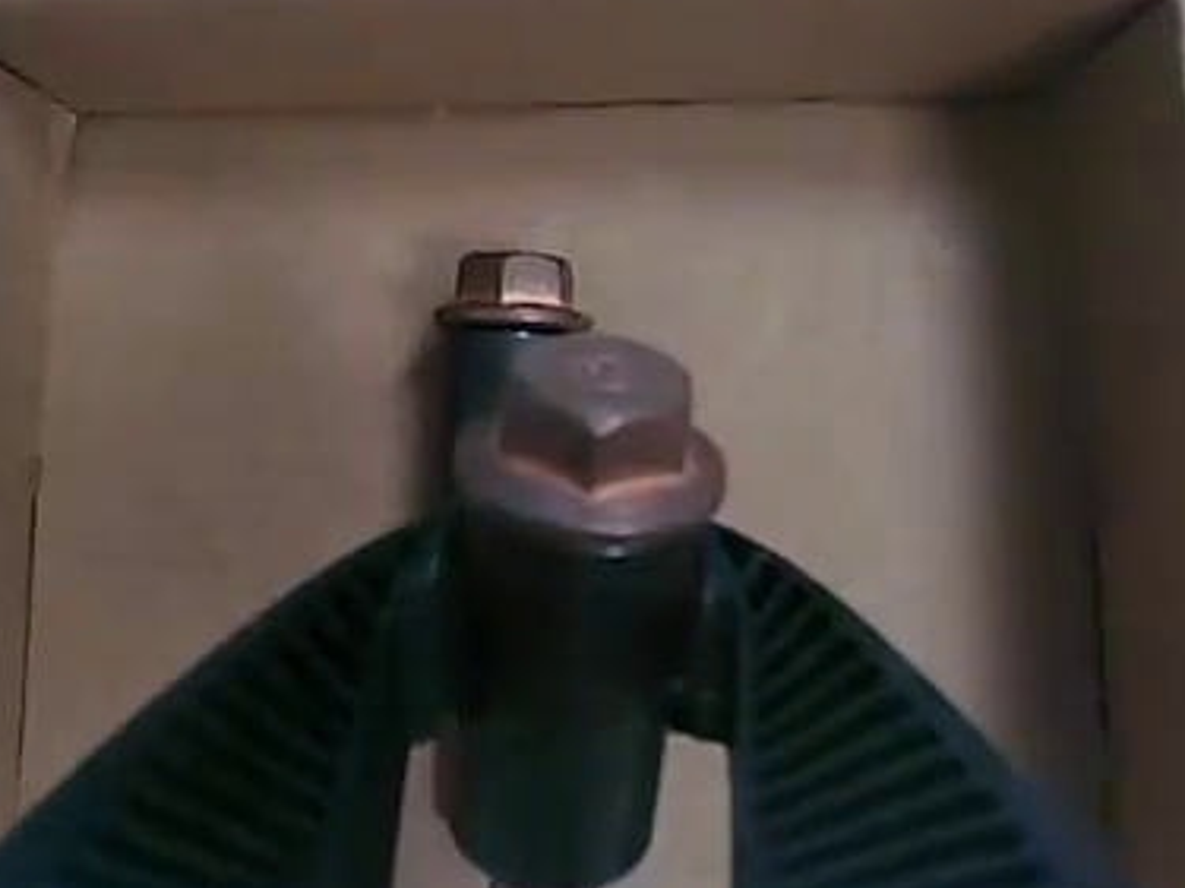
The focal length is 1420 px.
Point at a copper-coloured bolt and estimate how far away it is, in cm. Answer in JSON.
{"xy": [522, 292], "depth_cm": 19.3}
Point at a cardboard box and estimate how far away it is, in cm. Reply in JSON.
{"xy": [921, 200], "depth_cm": 21.0}
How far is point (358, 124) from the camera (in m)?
0.214
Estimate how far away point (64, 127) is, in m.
0.212
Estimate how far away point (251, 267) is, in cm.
21.0
